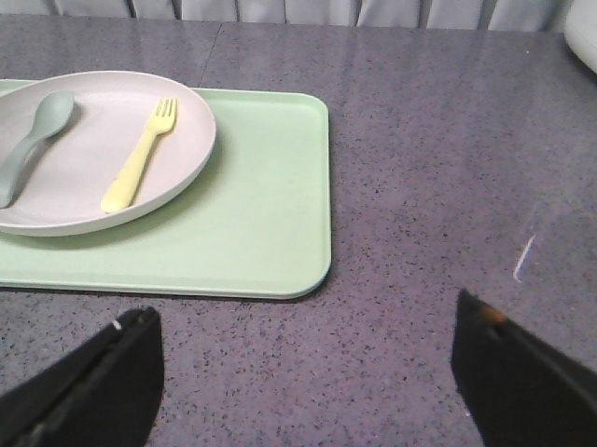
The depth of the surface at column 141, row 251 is 342 millimeters.
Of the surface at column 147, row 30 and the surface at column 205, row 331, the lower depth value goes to the surface at column 205, row 331.
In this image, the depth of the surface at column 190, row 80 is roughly 533 millimeters.
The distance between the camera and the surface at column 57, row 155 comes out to 420 millimeters.
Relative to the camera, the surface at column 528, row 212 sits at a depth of 382 millimeters.
